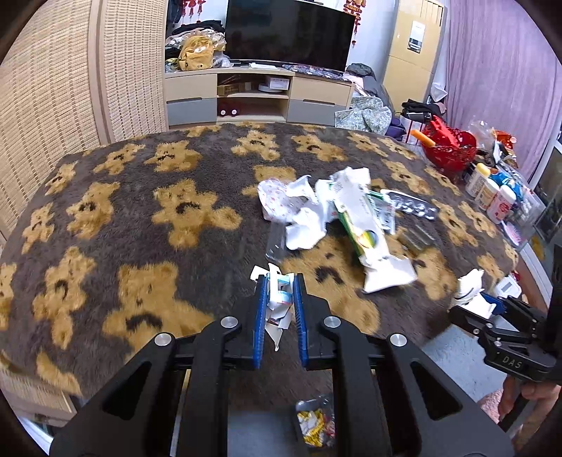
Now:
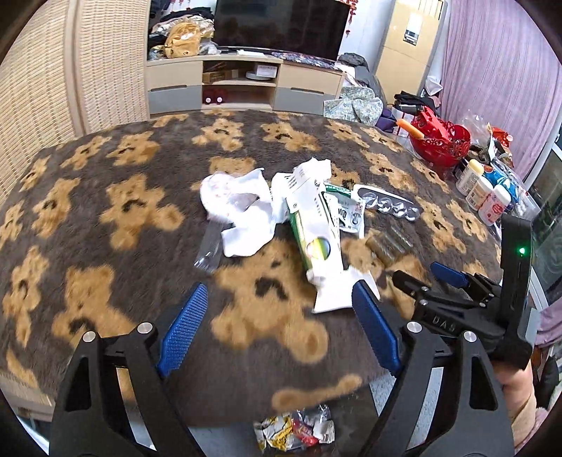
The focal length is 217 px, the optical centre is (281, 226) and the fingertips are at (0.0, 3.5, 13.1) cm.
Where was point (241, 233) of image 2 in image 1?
[301, 230]
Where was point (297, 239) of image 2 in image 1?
[349, 233]
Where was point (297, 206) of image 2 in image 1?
[344, 207]
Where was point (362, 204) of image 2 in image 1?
[392, 205]
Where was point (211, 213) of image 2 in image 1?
[269, 214]
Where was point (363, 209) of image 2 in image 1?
[393, 209]
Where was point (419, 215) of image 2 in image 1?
[436, 215]
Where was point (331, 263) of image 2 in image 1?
[379, 251]
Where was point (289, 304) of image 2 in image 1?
[345, 287]
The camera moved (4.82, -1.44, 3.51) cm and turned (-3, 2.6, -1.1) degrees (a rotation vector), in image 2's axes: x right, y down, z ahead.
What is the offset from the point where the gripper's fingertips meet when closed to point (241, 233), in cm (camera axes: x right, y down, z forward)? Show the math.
Same point in image 1: (301, 230)
Lens distortion: small
Corrected for the turn = (301, 230) rotated by (3, -2.6, 1.1) degrees = (291, 219)
Parallax in x = 291 − 241 = 50 px
Pixels from centre = 291 − 281 = 10 px
Depth = (focal length × move right − pixels from centre × move ahead) / parallax = (217 × 4.82 − 10 × 3.51) / 50 = (1045.94 − 35.1) / 50 = 1010.84 / 50 = 20.2 cm
Right of the camera = (x − centre x) × depth / focal length = (241 − 281) × 20.2 / 217 = -3.7 cm
Down from the camera = (y − centre y) × depth / focal length = (233 − 226) × 20.2 / 217 = 0.7 cm
Offset = (right, down, depth) − fingertips = (-3.7, 0.7, 20.2) − (0.0, 3.5, 13.1) = (-3.7, -2.8, 7.1) cm
Between the fingers? no
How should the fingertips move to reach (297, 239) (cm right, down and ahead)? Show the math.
Same point in image 1: (349, 233)
Lens distortion: small
Corrected for the turn = (349, 233) rotated by (3, -2.6, 1.1) degrees = (338, 223)
Parallax in x = 338 − 297 = 41 px
Pixels from centre = 338 − 281 = 57 px
Depth = (focal length × move right − pixels from centre × move ahead) / parallax = (217 × 4.82 − 57 × 3.51) / 41 = (1045.94 − 200.07) / 41 = 845.87 / 41 = 20.6 cm
Right of the camera = (x − centre x) × depth / focal length = (297 − 281) × 20.6 / 217 = 1.5 cm
Down from the camera = (y − centre y) × depth / focal length = (239 − 226) × 20.6 / 217 = 1.2 cm
Offset = (right, down, depth) − fingertips = (1.5, 1.2, 20.6) − (0.0, 3.5, 13.1) = (1.5, -2.3, 7.5) cm
Between the fingers? no
